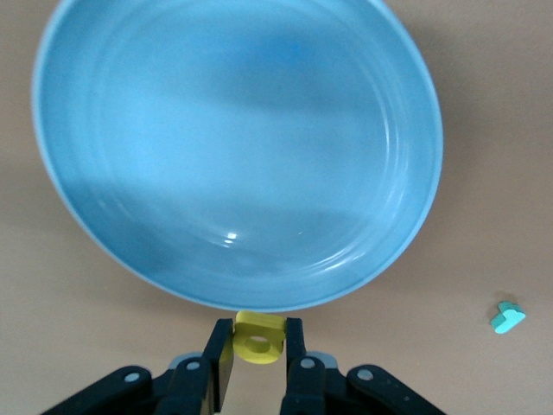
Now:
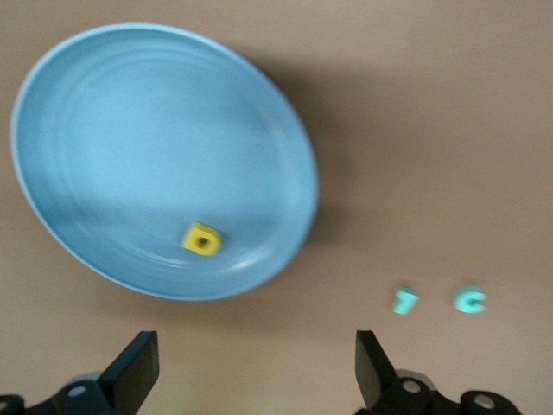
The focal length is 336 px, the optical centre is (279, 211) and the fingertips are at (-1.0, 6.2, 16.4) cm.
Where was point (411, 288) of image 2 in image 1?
[518, 304]
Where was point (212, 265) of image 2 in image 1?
[281, 270]
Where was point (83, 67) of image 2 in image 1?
[128, 7]
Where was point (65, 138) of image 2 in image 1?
[101, 110]
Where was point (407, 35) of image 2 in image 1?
out of view
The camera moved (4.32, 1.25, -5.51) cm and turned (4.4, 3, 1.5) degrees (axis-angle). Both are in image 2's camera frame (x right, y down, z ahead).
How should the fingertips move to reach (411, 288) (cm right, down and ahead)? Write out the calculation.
Match in image 1: (518, 304)
Lens distortion: small
With the camera's turn undone = (518, 304) rotated by (-4.4, -3, -1.5) degrees = (500, 323)
Disparity in x = 500 - 411 = 89 px
Pixels from centre = 500 - 279 = 221 px
Depth = (focal length * move right - pixels from centre * move ahead) / disparity = (336 * 4.32 - 221 * (-5.51)) / 89 = (1451.52 - (-1217.71)) / 89 = 2669.23 / 89 = 30.0 cm
Right of the camera = (x - centre x) * depth / focal length = (411 - 279) * 30.0 / 336 = 11.8 cm
Down from the camera = (y - centre y) * depth / focal length = (288 - 211) * 30.0 / 336 = 6.9 cm
Offset = (right, down, depth) - fingertips = (11.8, 6.9, 30.0) - (-1.0, 6.2, 16.4) = (12.8, 0.7, 13.6) cm
Would closing now pinch that exact spot? no
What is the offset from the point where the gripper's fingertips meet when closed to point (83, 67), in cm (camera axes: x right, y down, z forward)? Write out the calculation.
Match in image 1: (128, 7)
Lens distortion: small
With the camera's turn undone = (128, 7) rotated by (-4.4, -3, -1.5) degrees = (108, 40)
Disparity in y = 40 - 67 = -27 px
Pixels from centre = 40 - 211 = -171 px
Depth = (focal length * move down - pixels from centre * move ahead) / disparity = (336 * 1.25 - (-171) * (-5.51)) / (-27) = (420 - 942.21) / (-27) = -522.21 / (-27) = 19.3 cm
Right of the camera = (x - centre x) * depth / focal length = (83 - 279) * 19.3 / 336 = -11.3 cm
Down from the camera = (y - centre y) * depth / focal length = (67 - 211) * 19.3 / 336 = -8.3 cm
Offset = (right, down, depth) - fingertips = (-11.3, -8.3, 19.3) - (-1.0, 6.2, 16.4) = (-10.3, -14.5, 2.9) cm
Would closing now pinch that exact spot? no
